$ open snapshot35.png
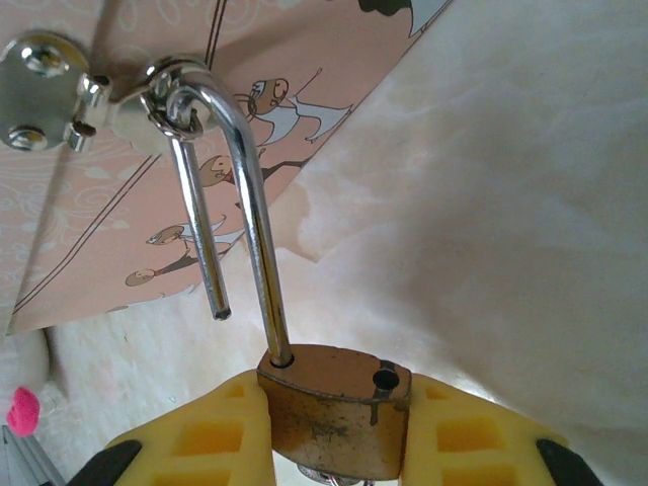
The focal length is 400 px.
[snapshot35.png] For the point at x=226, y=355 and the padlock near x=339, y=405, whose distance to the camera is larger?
point at x=226, y=355
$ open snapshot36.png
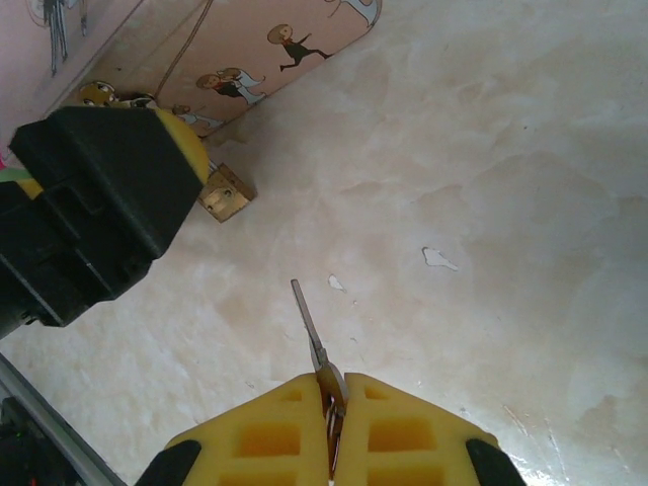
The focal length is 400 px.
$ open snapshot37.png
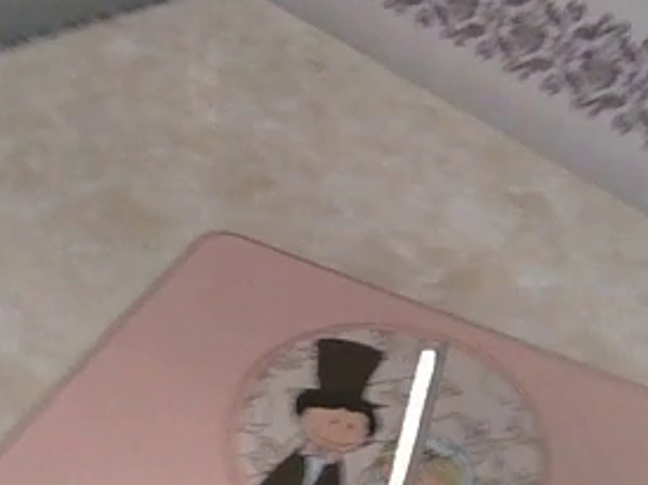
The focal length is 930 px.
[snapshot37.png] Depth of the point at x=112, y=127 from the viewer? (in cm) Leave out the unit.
63.1
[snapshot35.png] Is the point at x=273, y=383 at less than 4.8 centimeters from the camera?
no
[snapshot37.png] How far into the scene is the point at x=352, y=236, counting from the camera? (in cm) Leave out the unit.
56.7
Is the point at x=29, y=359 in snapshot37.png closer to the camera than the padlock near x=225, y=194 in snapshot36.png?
no
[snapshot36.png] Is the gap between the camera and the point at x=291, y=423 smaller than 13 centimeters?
yes
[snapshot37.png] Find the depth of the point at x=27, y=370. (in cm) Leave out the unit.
45.7
